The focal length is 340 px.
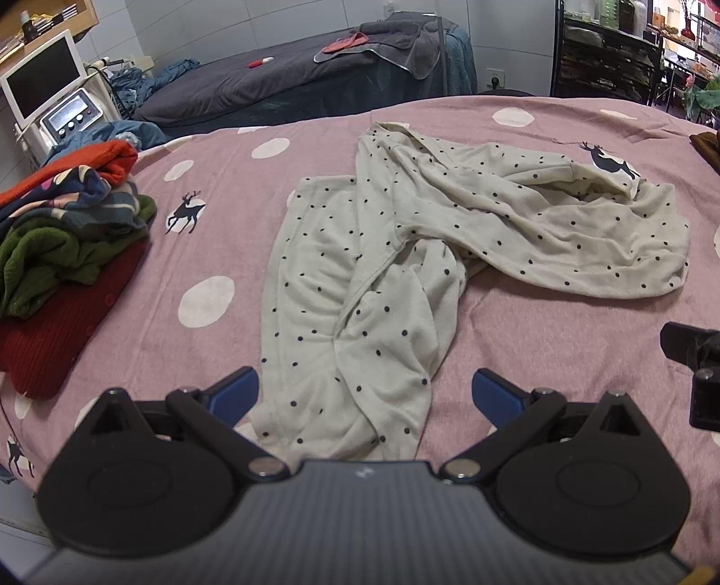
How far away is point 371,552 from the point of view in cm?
3.9

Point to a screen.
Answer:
[49, 99]

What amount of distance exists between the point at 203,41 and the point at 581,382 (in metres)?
2.423

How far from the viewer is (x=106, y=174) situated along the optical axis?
341mm

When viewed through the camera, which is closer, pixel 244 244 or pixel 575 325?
pixel 575 325

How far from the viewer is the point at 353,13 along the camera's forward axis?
1.197 meters

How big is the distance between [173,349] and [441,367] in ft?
0.835

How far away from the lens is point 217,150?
57.1 centimetres

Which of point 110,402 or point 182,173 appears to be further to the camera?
point 182,173

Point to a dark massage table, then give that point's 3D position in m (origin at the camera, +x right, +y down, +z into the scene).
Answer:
[292, 85], at (-0.219, -0.646, 0.904)

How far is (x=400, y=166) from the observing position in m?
0.392

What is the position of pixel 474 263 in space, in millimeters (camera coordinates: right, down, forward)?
(99, -22, 279)

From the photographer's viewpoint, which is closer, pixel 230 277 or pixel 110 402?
pixel 110 402

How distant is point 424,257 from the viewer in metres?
0.266

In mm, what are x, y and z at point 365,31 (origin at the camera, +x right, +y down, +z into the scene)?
(12, -798, 806)

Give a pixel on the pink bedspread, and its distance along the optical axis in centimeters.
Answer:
(216, 243), 38.4 centimeters

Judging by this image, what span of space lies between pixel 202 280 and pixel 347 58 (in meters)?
0.787

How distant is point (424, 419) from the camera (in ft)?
0.672

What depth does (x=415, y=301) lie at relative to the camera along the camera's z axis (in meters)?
0.228

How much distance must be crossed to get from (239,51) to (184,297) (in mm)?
1952
